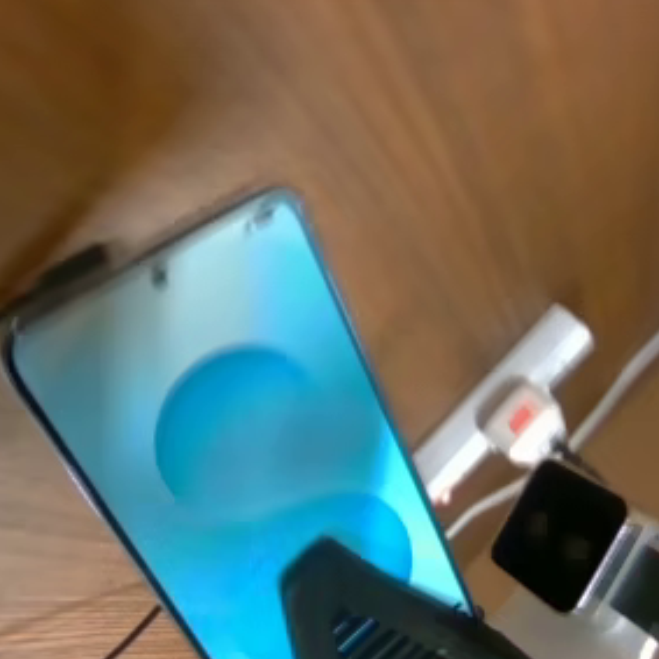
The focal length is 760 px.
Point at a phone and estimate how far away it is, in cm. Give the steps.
Pixel: (192, 378)
Opposite edges: (133, 556), (390, 421)
Apparent span = √((390 - 133)² + (556 - 421)²) = 290 px
Real span ≈ 6.7 cm
Distance = focal length × real span / apparent span = 760 × 6.7 / 290 = 17.6 cm
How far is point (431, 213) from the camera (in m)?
0.345
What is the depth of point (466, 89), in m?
0.303
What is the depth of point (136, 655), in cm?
44.6
